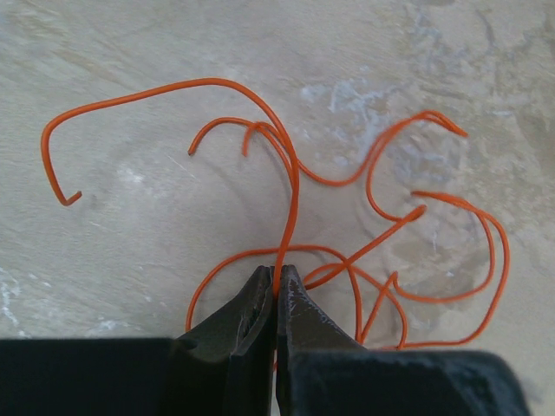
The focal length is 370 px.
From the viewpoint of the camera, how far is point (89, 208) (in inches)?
5.63

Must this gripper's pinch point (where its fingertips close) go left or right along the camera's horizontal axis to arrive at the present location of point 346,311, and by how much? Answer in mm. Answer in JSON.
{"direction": "right", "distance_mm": 30}

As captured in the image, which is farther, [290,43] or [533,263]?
[533,263]

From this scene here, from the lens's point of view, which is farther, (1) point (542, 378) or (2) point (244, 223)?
(1) point (542, 378)

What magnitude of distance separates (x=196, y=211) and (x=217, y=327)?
0.073 meters

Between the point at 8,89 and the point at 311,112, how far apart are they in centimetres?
11.3

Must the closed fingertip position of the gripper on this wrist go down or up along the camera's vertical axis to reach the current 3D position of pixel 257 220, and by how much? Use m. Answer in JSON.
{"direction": "up", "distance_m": 0.021}

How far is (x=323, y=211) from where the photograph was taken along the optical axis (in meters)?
0.159

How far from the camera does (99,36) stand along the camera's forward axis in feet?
0.473

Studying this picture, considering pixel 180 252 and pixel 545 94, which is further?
pixel 545 94

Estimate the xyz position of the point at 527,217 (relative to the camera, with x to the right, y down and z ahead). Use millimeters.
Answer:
(125, 5, 178)

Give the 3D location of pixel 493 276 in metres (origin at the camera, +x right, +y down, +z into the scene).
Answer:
(0.105, 0.033, 0.174)

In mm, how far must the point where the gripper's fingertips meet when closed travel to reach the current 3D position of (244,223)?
25

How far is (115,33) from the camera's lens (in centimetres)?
14.5

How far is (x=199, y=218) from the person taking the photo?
150 mm

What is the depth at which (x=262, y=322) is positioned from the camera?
87 millimetres

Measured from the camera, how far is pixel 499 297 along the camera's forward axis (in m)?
0.174

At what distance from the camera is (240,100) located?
6.04 inches

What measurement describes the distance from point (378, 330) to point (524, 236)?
89 millimetres

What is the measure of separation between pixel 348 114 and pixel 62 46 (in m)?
0.114

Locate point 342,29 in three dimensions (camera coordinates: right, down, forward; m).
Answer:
(0.028, -0.078, 0.162)

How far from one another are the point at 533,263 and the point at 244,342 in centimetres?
17.0

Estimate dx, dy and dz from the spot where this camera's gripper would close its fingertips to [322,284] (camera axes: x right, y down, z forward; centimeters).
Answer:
(1.9, 0.6, 1.0)

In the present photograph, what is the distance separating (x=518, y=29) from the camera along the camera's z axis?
17.8cm

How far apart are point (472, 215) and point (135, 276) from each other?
0.151 m
